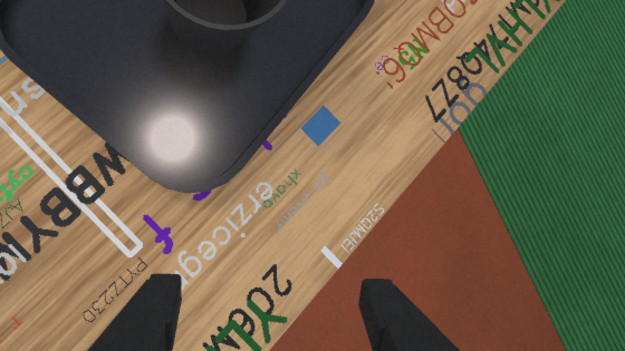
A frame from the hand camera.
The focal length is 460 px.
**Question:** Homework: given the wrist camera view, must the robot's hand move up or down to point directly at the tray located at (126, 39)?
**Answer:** up

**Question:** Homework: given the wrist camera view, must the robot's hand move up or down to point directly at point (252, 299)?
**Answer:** down

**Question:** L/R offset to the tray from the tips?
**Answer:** left 95mm

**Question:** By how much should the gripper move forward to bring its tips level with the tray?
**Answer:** 245mm

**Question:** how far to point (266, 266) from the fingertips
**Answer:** 226mm

